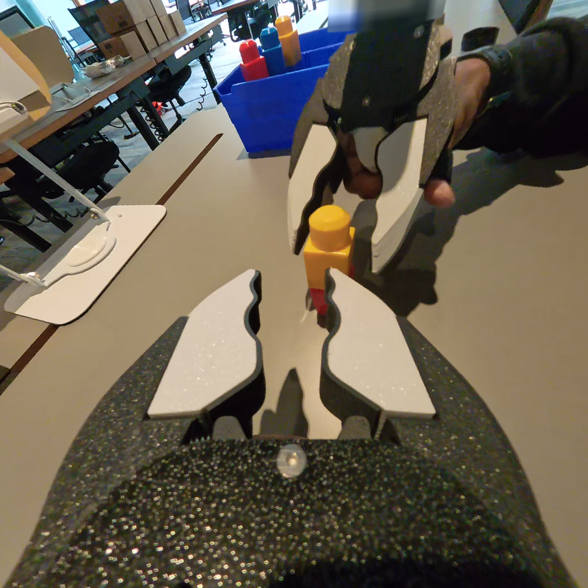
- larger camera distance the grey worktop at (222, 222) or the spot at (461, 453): the grey worktop at (222, 222)
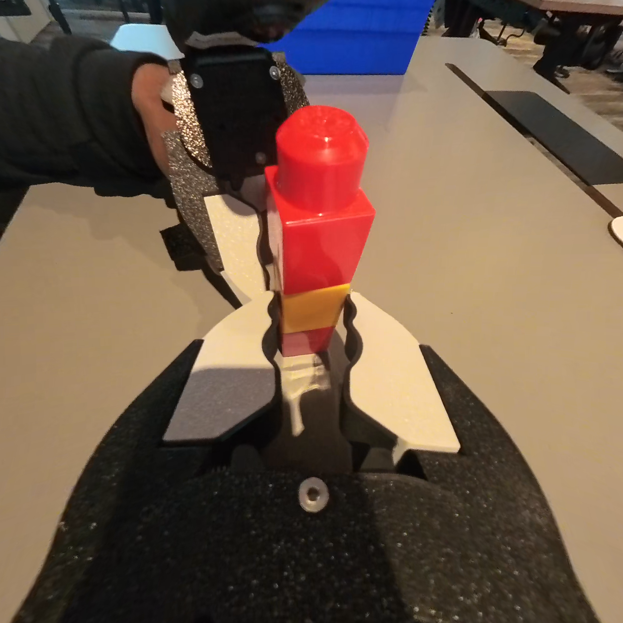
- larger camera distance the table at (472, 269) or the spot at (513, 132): the spot at (513, 132)
